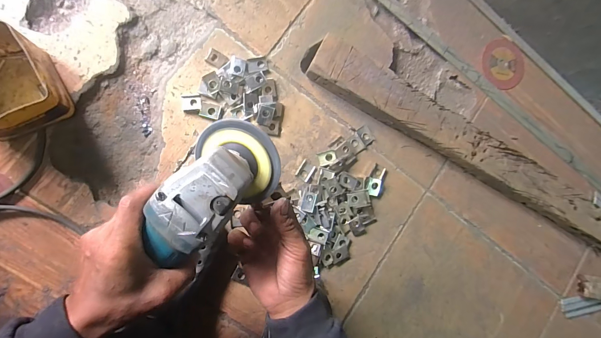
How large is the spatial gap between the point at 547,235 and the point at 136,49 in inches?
36.36

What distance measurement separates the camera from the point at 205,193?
253mm

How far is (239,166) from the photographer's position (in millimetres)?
267

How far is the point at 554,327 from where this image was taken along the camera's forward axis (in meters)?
0.724

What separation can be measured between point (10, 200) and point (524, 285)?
3.210 feet

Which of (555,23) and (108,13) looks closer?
(108,13)

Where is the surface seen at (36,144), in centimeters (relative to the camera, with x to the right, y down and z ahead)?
(-40.4, -3.7, 44.6)

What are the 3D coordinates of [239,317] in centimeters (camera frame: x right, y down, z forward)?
(-10.8, 25.8, 53.5)

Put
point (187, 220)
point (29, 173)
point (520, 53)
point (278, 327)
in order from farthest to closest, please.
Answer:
point (520, 53) > point (29, 173) > point (278, 327) > point (187, 220)

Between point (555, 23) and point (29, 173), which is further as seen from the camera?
point (555, 23)

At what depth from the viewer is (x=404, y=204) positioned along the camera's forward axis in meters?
0.621

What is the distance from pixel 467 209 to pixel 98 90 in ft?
2.382

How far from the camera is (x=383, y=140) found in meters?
0.605

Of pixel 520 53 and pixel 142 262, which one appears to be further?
pixel 520 53

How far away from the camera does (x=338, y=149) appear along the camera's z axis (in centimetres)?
56.9

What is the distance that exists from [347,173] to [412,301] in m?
0.293

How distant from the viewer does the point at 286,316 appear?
329mm

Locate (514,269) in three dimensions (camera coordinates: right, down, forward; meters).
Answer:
(0.459, 0.217, 0.697)

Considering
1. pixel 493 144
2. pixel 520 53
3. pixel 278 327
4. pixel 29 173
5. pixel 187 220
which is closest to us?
pixel 187 220

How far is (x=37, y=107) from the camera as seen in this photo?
14.92 inches

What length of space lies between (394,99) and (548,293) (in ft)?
1.863

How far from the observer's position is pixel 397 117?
1.843ft

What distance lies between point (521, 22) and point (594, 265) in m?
0.599
